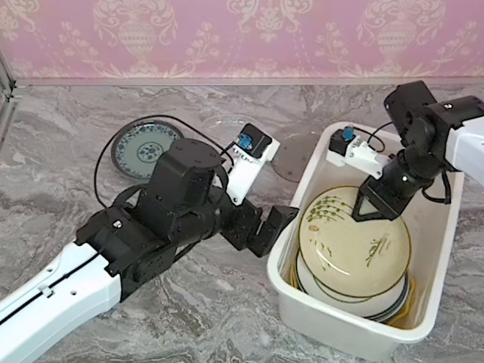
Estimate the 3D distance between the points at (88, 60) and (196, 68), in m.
0.244
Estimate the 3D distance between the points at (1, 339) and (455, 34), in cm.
105.7
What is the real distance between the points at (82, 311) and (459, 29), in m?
0.988
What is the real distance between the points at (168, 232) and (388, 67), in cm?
83.8
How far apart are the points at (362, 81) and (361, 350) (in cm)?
62.8
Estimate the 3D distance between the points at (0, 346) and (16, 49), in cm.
89.1
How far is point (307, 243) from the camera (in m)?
0.893
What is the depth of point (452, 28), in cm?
116.7
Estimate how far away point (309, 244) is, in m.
0.894
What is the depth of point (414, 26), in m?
1.158
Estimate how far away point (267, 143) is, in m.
0.655
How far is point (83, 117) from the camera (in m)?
1.173
